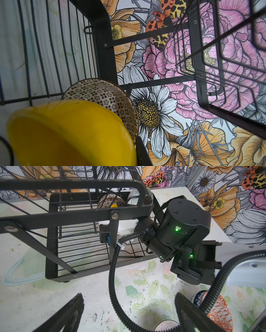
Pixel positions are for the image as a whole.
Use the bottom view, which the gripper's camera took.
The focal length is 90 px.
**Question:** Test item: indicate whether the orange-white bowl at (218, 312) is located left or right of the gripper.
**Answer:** right

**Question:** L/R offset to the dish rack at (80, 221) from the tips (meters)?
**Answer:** 0.050 left

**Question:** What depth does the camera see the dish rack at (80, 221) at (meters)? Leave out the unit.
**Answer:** 0.098

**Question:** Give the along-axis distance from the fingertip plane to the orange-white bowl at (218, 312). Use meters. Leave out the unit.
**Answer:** 0.109

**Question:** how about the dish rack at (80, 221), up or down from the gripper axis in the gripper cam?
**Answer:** up

